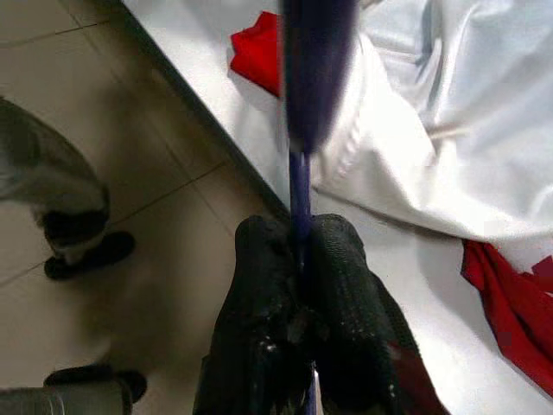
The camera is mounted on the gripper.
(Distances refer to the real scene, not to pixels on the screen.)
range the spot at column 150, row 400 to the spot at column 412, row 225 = 78.8 cm
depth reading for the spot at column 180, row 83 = 18.1 cm
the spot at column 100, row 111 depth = 92.1 cm
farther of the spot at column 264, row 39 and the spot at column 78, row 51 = The spot at column 78, row 51
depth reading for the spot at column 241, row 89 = 18.8 cm
